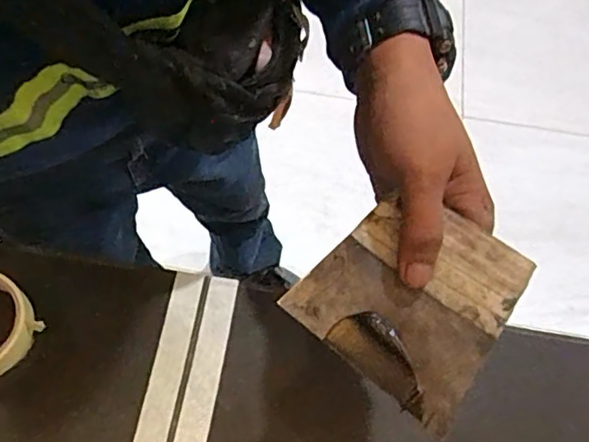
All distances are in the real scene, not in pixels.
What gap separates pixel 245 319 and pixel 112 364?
11.4 centimetres

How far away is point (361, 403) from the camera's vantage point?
17.84 inches

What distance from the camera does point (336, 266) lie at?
0.321m

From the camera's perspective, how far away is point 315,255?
1.516 meters

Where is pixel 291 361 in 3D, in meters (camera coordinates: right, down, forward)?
(-0.003, 0.115, 0.462)

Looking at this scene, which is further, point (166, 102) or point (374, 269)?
point (166, 102)

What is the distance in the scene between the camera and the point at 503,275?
11.70 inches

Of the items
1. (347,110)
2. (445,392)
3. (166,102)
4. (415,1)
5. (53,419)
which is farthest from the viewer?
(347,110)

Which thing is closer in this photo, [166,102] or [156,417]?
[166,102]

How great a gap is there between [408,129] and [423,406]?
14.4 centimetres

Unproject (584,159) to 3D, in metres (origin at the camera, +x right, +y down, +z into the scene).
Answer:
(0.793, -0.169, 1.581)

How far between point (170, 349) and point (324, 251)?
1059mm

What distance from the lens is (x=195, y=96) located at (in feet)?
1.213

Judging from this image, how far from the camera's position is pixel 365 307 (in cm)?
31.4

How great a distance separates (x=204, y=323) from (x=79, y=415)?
4.70 inches

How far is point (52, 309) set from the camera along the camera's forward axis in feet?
1.532

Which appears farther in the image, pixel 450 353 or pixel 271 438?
pixel 271 438

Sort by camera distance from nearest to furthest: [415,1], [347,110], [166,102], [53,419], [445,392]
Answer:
1. [445,392]
2. [415,1]
3. [166,102]
4. [53,419]
5. [347,110]

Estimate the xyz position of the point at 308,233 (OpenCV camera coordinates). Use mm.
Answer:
(38, 33, 1534)

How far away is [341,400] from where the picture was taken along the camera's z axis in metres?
0.453

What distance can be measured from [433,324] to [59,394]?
0.304 metres

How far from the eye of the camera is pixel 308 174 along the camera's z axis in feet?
5.115

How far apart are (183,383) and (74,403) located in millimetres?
86
